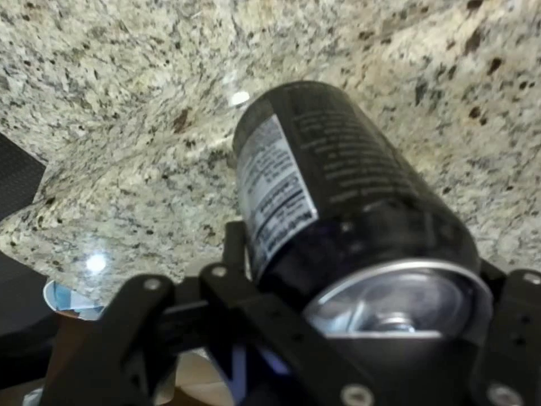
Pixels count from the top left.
1. What is the depth value of the can near (339, 170) in mm? Reply in plain English.
The can near (339, 170) sits about 126mm away.
2. So how far away from us is the spot at pixel (429, 364) in this picture in mm? Reply in plain English.
About 89mm from the camera.
3. For this image, determine the depth of the spot at pixel (278, 307). Use mm. Reply in plain English.
Close to 97mm.
4. Distance between the can near (339, 170) and the spot at pixel (429, 364) please
Use mm. Reply in plain English.
Approximately 59mm.
5. So how far away from us is the spot at pixel (347, 196) in this picture in mm? Reply in plain English.
Somewhere near 115mm.
6. Check whether the distance from the camera to the spot at pixel (387, 194) is below 72mm. Reply YES or NO.
NO
7. How far into the scene is the spot at pixel (373, 211), counting from the camera in mm? Reply in plain English.
110mm from the camera.
